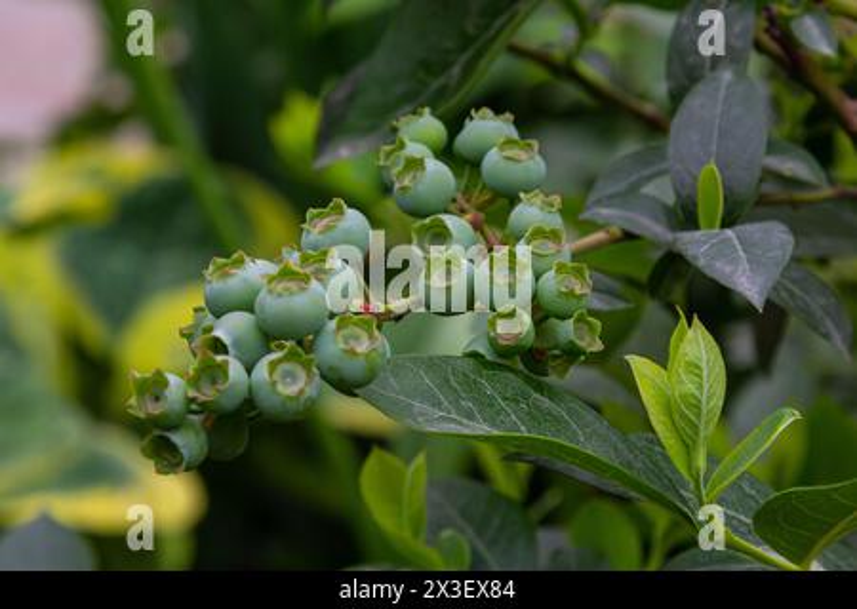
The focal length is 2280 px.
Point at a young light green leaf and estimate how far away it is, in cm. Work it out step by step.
Pixel: (697, 392)
Endpoints: (696, 474), (697, 318)
Size in pixels = √((697 − 696)² + (474 − 318)²) = 156 px
True size ≈ 2.5 cm
Depth = focal length × true size / size in pixels = 2280 × 2.5 / 156 = 36.5 cm
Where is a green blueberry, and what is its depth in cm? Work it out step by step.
Pixel: (292, 305)
Endpoints: (284, 339), (299, 269)
Size in pixels = √((299 − 284)² + (339 − 269)²) = 72 px
True size ≈ 1.1 cm
Depth = focal length × true size / size in pixels = 2280 × 1.1 / 72 = 34.8 cm
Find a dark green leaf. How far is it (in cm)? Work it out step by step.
Pixel: (720, 141)
Endpoints: (692, 221), (730, 71)
Size in pixels = √((730 − 692)² + (221 − 71)²) = 155 px
True size ≈ 2.7 cm
Depth = focal length × true size / size in pixels = 2280 × 2.7 / 155 = 39.7 cm
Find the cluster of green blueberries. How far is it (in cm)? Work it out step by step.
Pixel: (351, 349)
Endpoints: (130, 410), (560, 200)
Size in pixels = √((560 − 130)² + (410 − 200)²) = 479 px
True size ≈ 7.2 cm
Depth = focal length × true size / size in pixels = 2280 × 7.2 / 479 = 34.3 cm
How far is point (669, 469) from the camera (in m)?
0.38
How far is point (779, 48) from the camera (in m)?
0.44
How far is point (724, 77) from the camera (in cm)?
40.9
